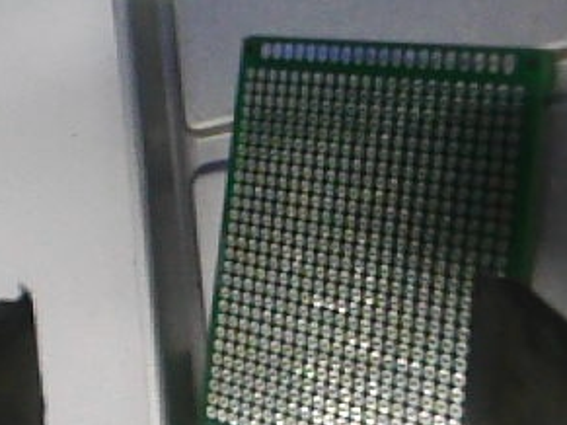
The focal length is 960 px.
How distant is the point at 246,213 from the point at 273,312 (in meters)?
0.019

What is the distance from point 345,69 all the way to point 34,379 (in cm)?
8.7

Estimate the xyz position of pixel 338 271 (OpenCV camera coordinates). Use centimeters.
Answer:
(1.0, 1.1, 17.7)

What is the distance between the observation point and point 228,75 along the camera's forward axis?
0.625 feet

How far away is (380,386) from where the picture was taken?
173 millimetres

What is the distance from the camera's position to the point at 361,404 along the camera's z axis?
0.175 meters

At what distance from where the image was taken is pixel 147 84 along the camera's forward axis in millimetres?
196

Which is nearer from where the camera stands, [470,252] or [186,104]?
[470,252]

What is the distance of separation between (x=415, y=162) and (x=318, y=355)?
40 millimetres

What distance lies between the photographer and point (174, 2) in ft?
0.647

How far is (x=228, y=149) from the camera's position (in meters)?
0.191

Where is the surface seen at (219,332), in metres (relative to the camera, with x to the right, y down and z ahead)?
(-0.013, 0.023, 0.190)

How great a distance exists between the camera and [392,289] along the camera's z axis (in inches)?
6.74

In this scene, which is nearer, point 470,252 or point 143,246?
point 470,252

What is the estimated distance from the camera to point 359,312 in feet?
0.572

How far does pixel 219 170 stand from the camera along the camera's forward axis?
19.2 cm

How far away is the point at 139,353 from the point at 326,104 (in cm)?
6.8

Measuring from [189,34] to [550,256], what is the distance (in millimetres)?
84

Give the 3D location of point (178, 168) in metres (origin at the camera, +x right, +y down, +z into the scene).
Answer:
(-0.022, -0.009, 0.196)

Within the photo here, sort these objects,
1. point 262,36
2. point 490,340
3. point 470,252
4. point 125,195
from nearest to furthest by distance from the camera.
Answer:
point 490,340 < point 470,252 < point 262,36 < point 125,195

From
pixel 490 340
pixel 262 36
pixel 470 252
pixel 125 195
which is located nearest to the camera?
pixel 490 340

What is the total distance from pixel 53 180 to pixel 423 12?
0.097 meters
